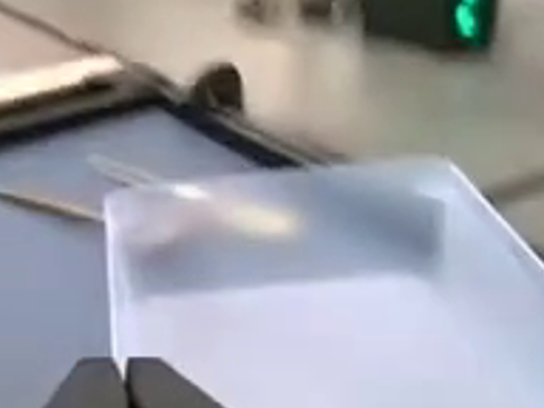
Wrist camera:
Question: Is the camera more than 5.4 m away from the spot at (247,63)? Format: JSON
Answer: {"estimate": false}

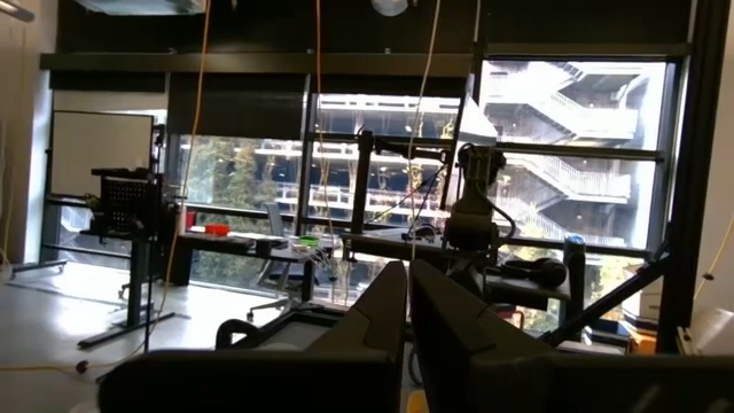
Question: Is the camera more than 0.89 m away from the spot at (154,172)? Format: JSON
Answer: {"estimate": true}

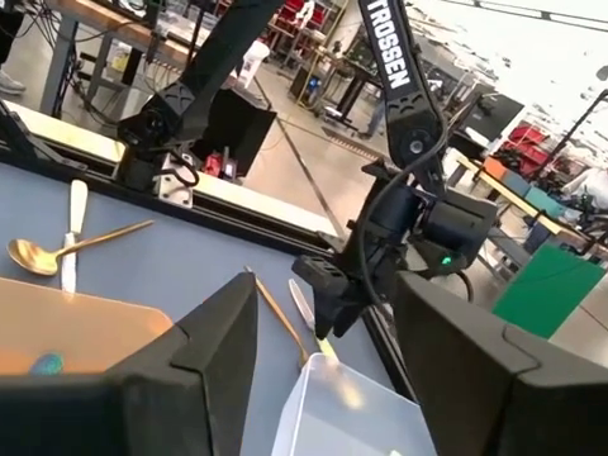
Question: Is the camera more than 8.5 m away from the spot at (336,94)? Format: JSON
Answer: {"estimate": false}

